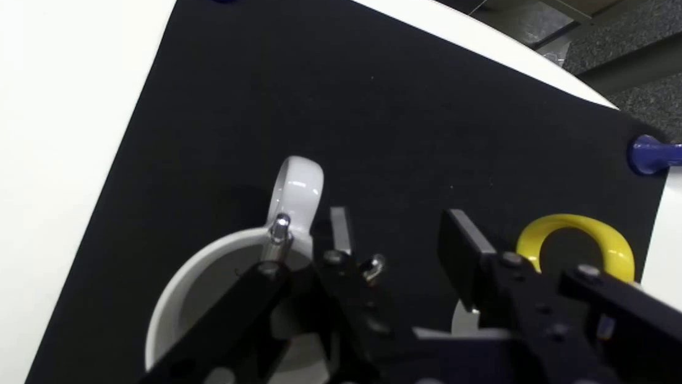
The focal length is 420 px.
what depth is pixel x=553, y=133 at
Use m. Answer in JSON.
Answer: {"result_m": 0.315}
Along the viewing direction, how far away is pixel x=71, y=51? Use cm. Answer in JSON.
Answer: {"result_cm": 24.2}
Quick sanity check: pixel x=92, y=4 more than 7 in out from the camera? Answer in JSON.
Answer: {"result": true}
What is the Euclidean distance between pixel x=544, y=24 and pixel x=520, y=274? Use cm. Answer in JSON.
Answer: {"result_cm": 82.8}
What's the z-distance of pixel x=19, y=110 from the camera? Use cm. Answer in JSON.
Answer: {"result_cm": 23.4}
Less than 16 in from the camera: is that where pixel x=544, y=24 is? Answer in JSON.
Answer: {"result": false}
